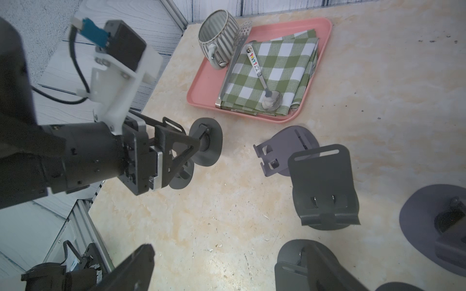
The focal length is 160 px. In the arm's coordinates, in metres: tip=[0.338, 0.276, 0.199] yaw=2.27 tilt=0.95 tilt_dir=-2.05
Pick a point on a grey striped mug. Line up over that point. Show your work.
Grey striped mug: pixel (222, 37)
Where the gripper would land: (288, 234)
Gap right in the picture ≈ -0.080 m
Gap up in the picture ≈ 0.360 m
Picture right, in the arm's axes = (cos(yaw), sin(yaw)) = (cos(2.27), sin(2.27)) = (-0.644, 0.765)
Picture up, in the arm's axes = (-sin(yaw), cos(yaw)) = (-0.765, -0.644)
Move = gap right * picture right + gap up * picture up = -0.080 * (-0.644, 0.765) + 0.360 * (-0.765, -0.644) = (-0.224, -0.293) m
New position = tip + move = (0.338, 0.276) + (-0.224, -0.293) = (0.114, -0.017) m
Distance to move = sqrt((-0.224)^2 + (-0.293)^2) = 0.369 m
Lined up to begin with (within 0.02 m)? 0.369 >= 0.02, so no
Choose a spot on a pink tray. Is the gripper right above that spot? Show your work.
Pink tray: pixel (204, 90)
Where the gripper would land: (288, 234)
Gap right in the picture ≈ -0.177 m
Gap up in the picture ≈ 0.324 m
Picture right, in the arm's axes = (cos(yaw), sin(yaw)) = (cos(2.27), sin(2.27)) = (-0.644, 0.765)
Picture up, in the arm's axes = (-sin(yaw), cos(yaw)) = (-0.765, -0.644)
Move = gap right * picture right + gap up * picture up = -0.177 * (-0.644, 0.765) + 0.324 * (-0.765, -0.644) = (-0.134, -0.344) m
New position = tip + move = (0.338, 0.276) + (-0.134, -0.344) = (0.204, -0.068) m
Distance to move = sqrt((-0.134)^2 + (-0.344)^2) = 0.369 m
Lined up (within 0.02 m)? 0.369 >= 0.02, so no
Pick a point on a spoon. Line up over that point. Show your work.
Spoon: pixel (272, 100)
Where the gripper would land: (288, 234)
Gap right in the picture ≈ 0.000 m
Gap up in the picture ≈ 0.217 m
Picture right, in the arm's axes = (cos(yaw), sin(yaw)) = (cos(2.27), sin(2.27)) = (-0.644, 0.765)
Picture up, in the arm's axes = (-sin(yaw), cos(yaw)) = (-0.765, -0.644)
Move = gap right * picture right + gap up * picture up = 0.000 * (-0.644, 0.765) + 0.217 * (-0.765, -0.644) = (-0.166, -0.140) m
New position = tip + move = (0.338, 0.276) + (-0.166, -0.140) = (0.172, 0.136) m
Distance to move = sqrt((-0.166)^2 + (-0.140)^2) = 0.217 m
Lined up to begin with (within 0.02 m)? 0.217 >= 0.02, so no
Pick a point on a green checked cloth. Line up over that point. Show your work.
Green checked cloth: pixel (287, 55)
Where the gripper would land: (288, 234)
Gap right in the picture ≈ 0.037 m
Gap up in the picture ≈ 0.308 m
Picture right, in the arm's axes = (cos(yaw), sin(yaw)) = (cos(2.27), sin(2.27)) = (-0.644, 0.765)
Picture up, in the arm's axes = (-sin(yaw), cos(yaw)) = (-0.765, -0.644)
Move = gap right * picture right + gap up * picture up = 0.037 * (-0.644, 0.765) + 0.308 * (-0.765, -0.644) = (-0.259, -0.170) m
New position = tip + move = (0.338, 0.276) + (-0.259, -0.170) = (0.079, 0.106) m
Distance to move = sqrt((-0.259)^2 + (-0.170)^2) = 0.310 m
Lined up to begin with (within 0.02 m)? 0.310 >= 0.02, so no
